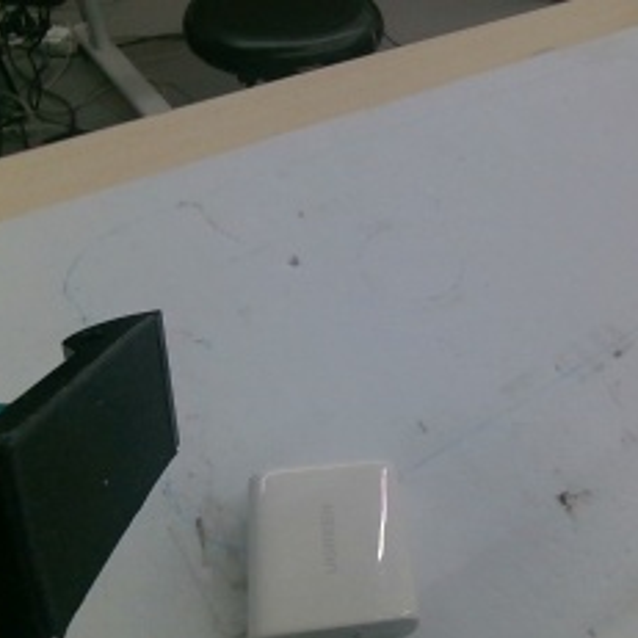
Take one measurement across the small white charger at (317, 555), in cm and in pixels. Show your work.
Actual span ≈ 4.4 cm
Edge pixels: (250, 562), (404, 547)
Span in the image = √((404 - 250)² + (562 - 547)²) = 155 px
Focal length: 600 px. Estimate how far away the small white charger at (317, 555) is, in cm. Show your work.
Distance = focal length · actual span / span in the image = 600 · 4.4 / 155 = 17.0 cm
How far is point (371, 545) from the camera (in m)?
0.171
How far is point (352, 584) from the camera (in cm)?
16.4
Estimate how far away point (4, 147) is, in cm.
133.7
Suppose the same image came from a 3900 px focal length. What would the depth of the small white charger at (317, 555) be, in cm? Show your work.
Distance = focal length · actual span / span in the image = 3900 · 4.4 / 155 = 110.7 cm
